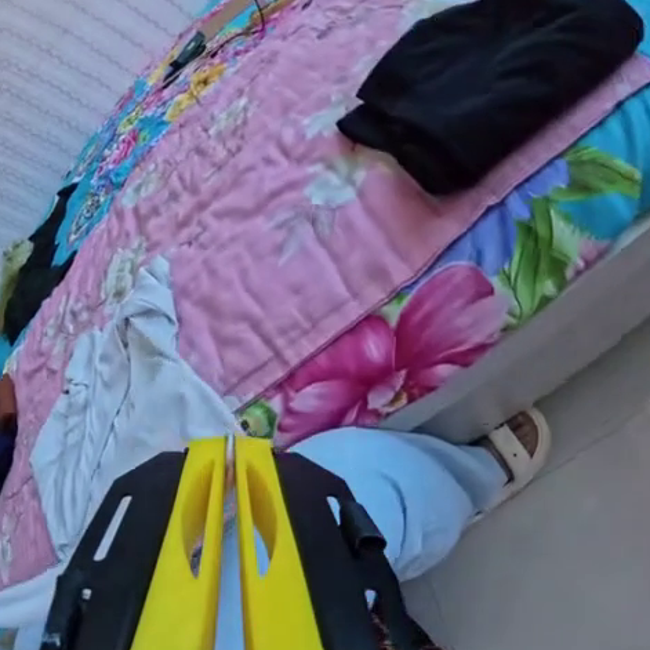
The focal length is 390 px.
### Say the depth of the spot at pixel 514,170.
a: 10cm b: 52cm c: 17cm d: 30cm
d

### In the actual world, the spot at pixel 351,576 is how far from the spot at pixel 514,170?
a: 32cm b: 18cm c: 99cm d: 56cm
a

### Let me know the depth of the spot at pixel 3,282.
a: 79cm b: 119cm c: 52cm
b

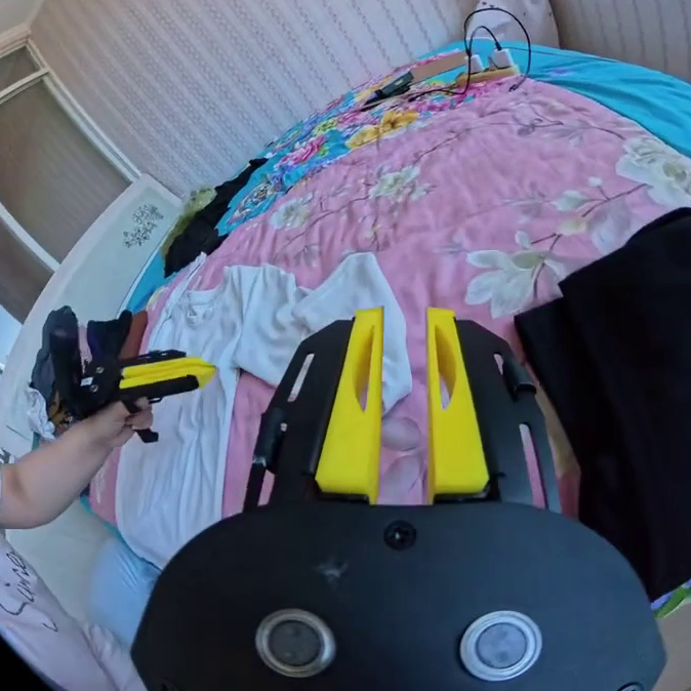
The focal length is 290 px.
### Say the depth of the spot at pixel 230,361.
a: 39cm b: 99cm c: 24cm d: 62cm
a

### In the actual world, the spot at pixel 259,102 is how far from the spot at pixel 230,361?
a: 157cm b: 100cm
a

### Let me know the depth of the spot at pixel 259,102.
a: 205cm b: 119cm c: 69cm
b

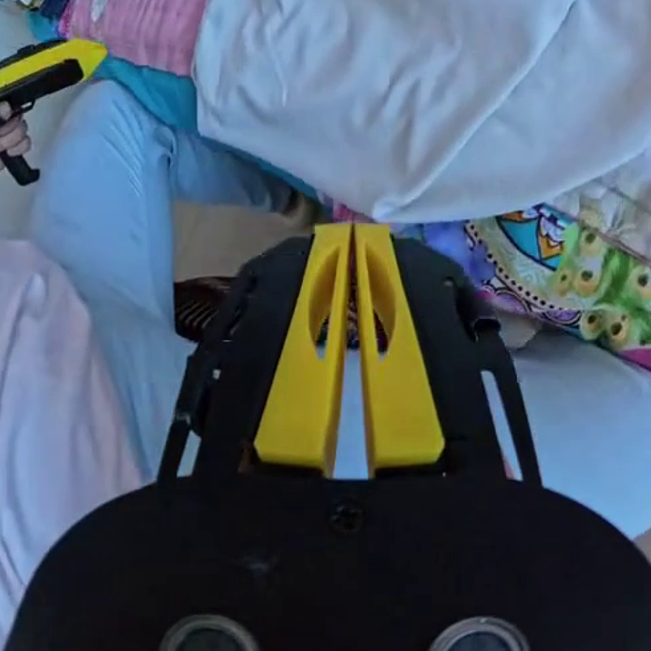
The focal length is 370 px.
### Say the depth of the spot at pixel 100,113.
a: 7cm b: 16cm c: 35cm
c

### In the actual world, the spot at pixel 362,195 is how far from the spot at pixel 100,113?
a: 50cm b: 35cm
b

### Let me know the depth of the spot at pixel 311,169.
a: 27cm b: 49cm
a

